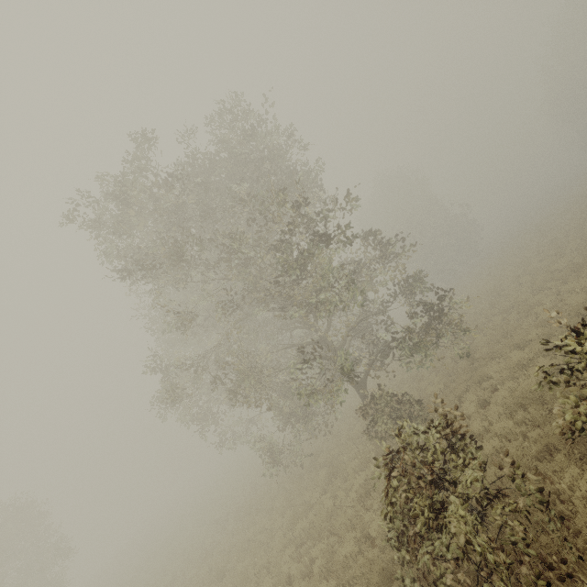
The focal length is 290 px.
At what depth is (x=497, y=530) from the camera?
5.71 metres

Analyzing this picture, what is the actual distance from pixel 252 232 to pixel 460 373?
1186cm

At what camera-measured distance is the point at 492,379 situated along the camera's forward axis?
1131cm

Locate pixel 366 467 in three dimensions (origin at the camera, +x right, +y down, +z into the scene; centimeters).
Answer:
(312, 743, 1254)

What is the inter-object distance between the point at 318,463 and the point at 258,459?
1714 cm

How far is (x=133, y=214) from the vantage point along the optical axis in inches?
437

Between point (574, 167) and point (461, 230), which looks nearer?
point (461, 230)

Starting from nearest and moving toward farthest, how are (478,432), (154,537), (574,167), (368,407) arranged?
(478,432)
(368,407)
(154,537)
(574,167)

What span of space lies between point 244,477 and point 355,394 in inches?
557

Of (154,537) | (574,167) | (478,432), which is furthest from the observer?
(574,167)

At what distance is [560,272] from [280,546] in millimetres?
17529

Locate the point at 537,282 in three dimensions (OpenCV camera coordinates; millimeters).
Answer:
(13071, -613, 15695)

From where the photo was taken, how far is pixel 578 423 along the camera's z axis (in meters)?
4.33

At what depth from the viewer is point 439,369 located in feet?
51.4

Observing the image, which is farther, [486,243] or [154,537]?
[486,243]

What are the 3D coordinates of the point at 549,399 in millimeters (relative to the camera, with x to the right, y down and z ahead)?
(7001, 2893, 8016)

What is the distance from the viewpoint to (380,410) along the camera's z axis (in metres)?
11.6

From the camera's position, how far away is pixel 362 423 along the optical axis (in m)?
16.1

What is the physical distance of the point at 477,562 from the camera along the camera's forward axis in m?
4.67

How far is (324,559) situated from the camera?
891 cm

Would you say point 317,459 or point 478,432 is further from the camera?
point 317,459
